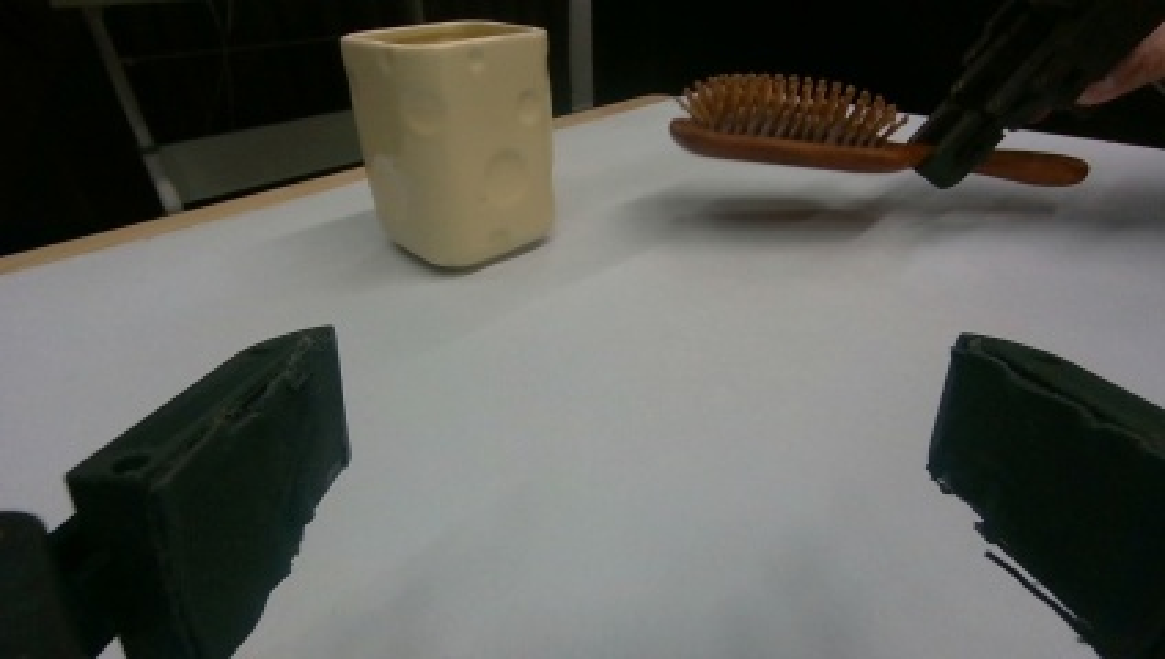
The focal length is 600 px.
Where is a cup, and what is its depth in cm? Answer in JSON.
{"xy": [451, 135], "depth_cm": 27.4}
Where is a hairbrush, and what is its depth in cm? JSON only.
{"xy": [809, 130], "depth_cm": 32.0}
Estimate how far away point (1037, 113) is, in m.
0.303
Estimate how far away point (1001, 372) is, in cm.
7.8
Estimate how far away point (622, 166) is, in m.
0.465
